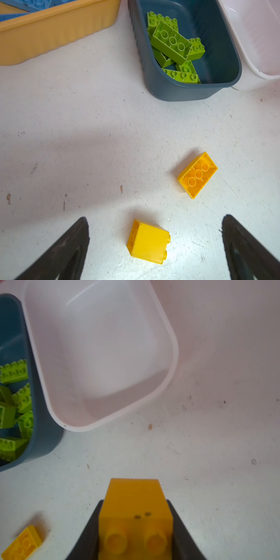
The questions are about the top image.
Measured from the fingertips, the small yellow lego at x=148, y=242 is 10.2 cm away.
